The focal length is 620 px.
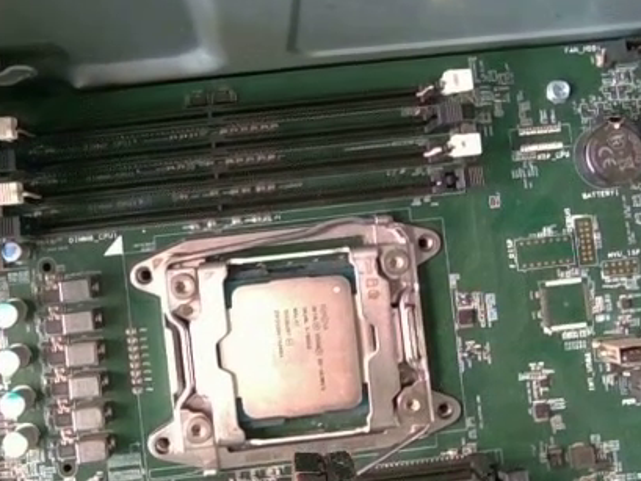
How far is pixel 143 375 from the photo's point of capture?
0.20 metres

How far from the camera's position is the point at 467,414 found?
0.693ft

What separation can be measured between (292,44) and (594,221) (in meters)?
0.12

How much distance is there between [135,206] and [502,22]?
0.430 ft

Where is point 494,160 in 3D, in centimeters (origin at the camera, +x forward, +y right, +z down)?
(21.4, 5.9, -2.7)

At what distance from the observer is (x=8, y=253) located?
191mm

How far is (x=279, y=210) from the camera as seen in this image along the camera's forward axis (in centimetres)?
20.6

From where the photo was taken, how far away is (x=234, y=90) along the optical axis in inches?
8.12

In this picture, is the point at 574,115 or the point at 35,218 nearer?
the point at 35,218

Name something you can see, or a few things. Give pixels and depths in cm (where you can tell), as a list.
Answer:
- dull silver-grey square cpu [292, 340]: 19.8 cm
- thin wire locking lever [378, 461]

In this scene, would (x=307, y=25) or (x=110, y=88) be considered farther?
(x=110, y=88)

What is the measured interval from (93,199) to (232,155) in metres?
0.05

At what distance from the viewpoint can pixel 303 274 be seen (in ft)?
0.66

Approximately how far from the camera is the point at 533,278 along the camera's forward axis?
0.704ft

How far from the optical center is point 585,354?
0.21 meters

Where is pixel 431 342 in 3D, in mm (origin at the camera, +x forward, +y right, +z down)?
(211, 37, 34)

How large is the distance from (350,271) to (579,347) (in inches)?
3.26

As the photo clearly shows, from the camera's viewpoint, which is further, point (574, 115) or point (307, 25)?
point (574, 115)
